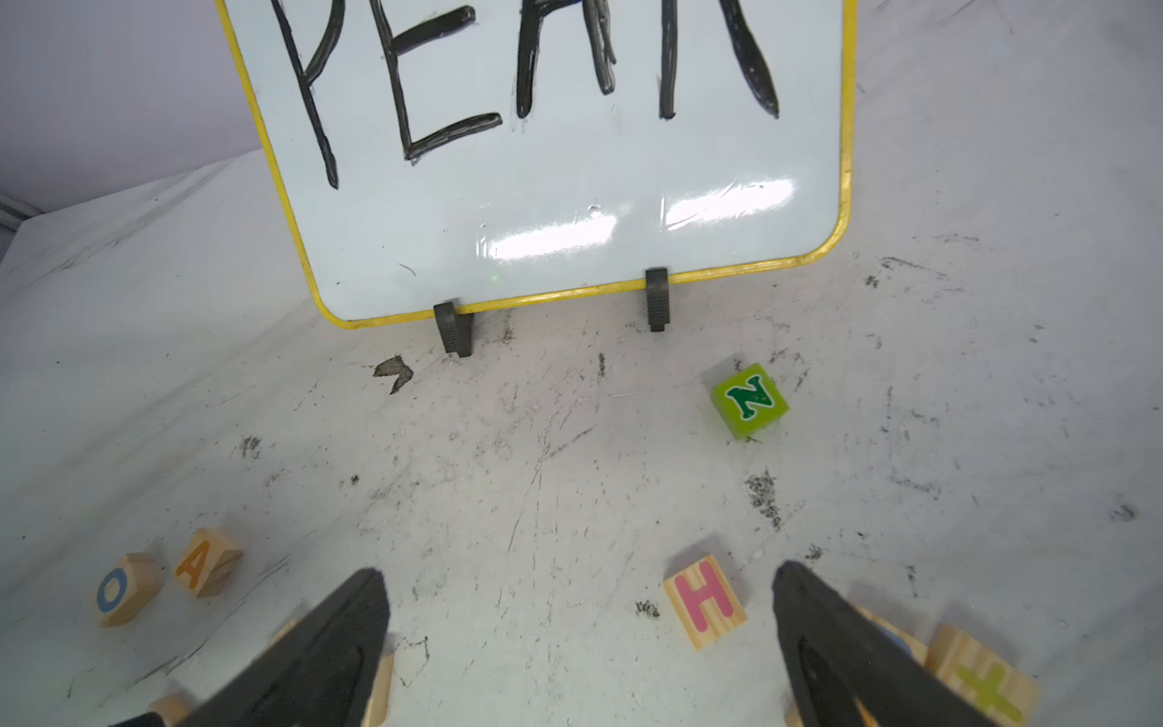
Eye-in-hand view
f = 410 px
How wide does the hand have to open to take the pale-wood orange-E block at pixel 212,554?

0.034 meters

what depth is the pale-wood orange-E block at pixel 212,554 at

0.266 meters

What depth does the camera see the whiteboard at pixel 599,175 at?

0.240 meters

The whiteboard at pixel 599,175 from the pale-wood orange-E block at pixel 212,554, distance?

0.335 meters

